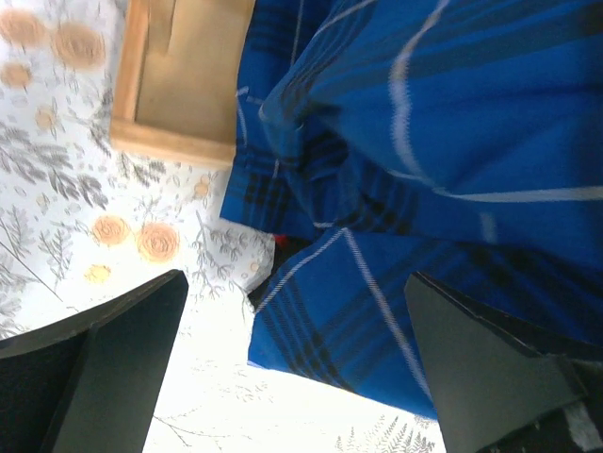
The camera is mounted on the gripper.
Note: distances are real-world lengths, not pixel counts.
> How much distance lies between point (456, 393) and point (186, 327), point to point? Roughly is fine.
Best guess: 295 millimetres.
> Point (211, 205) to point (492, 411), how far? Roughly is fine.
About 314 millimetres, straight-line.
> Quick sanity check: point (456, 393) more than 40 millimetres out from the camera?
Yes.
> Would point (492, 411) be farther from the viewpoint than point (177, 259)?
No.
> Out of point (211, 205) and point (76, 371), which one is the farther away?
point (211, 205)
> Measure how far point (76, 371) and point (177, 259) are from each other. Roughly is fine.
Roughly 278 millimetres in a straight line.
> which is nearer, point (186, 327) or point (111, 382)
Point (111, 382) is closer to the camera.
